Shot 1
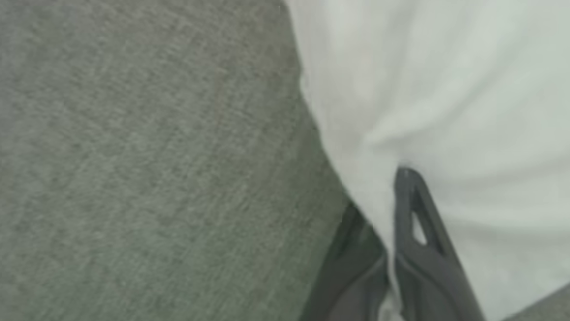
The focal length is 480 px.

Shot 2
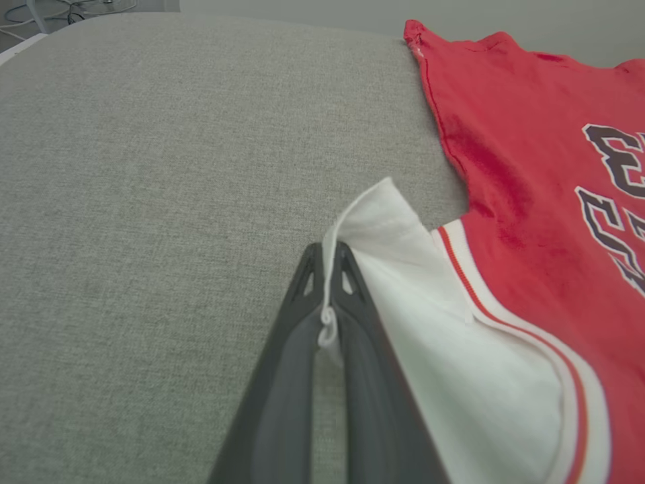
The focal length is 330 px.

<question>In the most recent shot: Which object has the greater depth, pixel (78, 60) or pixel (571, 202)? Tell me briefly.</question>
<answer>Pixel (78, 60) is farther.</answer>
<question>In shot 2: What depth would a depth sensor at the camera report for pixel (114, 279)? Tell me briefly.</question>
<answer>Maybe 14.6 centimeters.</answer>
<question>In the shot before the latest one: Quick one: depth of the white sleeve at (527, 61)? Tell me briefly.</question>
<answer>9.0 centimeters or so.</answer>
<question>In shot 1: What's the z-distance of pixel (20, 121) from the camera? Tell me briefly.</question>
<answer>Somewhere near 10.3 centimeters.</answer>
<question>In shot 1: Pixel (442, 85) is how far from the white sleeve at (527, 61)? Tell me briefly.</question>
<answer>Approximately 1.9 centimeters.</answer>
